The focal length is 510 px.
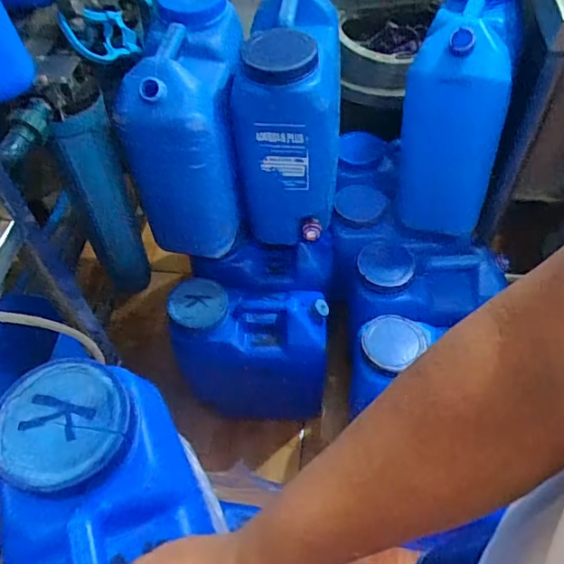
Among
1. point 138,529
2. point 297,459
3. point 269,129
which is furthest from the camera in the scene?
point 297,459

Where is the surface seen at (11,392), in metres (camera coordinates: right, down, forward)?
(-0.247, 0.101, 0.463)

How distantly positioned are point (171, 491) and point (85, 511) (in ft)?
0.26

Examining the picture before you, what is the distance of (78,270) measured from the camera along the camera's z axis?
3.672 feet

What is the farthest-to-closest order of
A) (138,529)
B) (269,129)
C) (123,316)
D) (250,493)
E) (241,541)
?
(123,316)
(250,493)
(269,129)
(138,529)
(241,541)

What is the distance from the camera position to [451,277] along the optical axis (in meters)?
1.07

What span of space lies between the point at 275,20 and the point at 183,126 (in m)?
0.25

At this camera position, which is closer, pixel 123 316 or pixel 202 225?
pixel 202 225

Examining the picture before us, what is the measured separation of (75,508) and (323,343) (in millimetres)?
670

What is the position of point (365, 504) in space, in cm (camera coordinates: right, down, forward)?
(4.6, 12.1, 28.1)

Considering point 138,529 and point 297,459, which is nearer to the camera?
point 138,529

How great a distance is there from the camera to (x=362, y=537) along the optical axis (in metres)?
0.29

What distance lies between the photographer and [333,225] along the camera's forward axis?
1168 mm

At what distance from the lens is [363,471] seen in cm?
29.0

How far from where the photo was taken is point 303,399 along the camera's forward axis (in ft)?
3.97

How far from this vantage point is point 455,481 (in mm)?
270

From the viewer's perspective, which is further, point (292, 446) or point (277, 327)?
point (292, 446)

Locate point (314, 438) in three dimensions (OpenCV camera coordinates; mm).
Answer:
(81, 397, 1301)

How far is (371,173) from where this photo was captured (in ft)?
4.27

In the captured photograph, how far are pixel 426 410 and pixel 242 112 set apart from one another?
26.27 inches

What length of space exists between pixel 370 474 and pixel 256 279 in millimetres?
893

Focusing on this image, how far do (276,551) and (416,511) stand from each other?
8.4 cm

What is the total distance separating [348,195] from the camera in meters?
1.24
